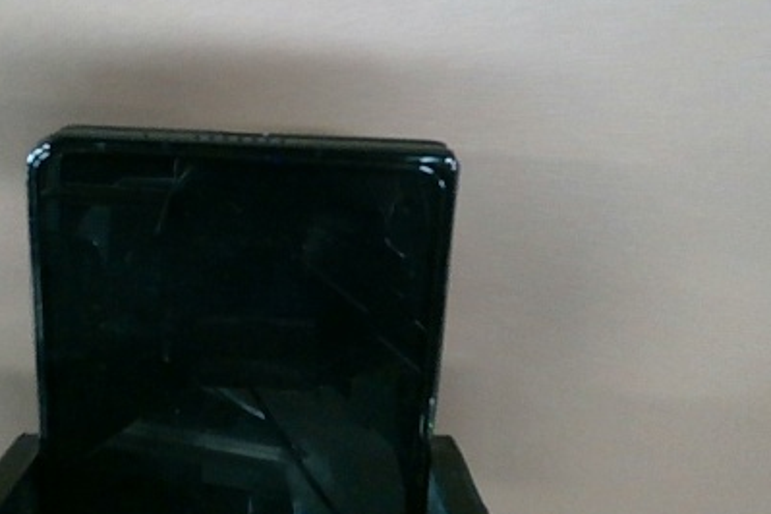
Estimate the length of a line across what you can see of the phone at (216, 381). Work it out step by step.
Real size ≈ 6.8 cm
Opposite edges: (39, 381), (435, 381)
Apparent size = 435 - 39 = 396 px
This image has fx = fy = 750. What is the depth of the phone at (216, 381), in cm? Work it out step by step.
Depth = focal length * real size / apparent size = 750 * 6.8 / 396 = 12.9 cm
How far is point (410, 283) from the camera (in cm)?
12.2
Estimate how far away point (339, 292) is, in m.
0.123
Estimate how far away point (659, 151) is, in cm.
17.1
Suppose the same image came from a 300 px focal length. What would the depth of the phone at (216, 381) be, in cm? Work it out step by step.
Depth = focal length * real size / apparent size = 300 * 6.8 / 396 = 5.2 cm
